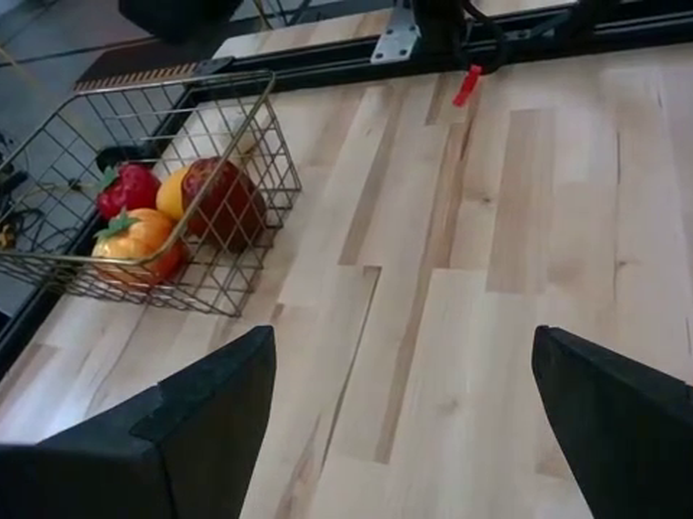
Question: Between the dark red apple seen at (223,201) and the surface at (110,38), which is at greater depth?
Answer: surface at (110,38)

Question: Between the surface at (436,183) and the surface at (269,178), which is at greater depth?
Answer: surface at (269,178)

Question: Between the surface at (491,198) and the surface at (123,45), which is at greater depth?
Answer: surface at (123,45)

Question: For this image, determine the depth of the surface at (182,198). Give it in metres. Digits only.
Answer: 0.430

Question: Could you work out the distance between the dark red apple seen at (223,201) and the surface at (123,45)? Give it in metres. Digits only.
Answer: 3.913

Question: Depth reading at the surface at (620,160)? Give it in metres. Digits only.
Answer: 0.381

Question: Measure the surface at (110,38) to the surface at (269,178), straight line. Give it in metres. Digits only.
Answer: 4.111

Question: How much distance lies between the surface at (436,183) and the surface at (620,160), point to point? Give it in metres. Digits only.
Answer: 0.154

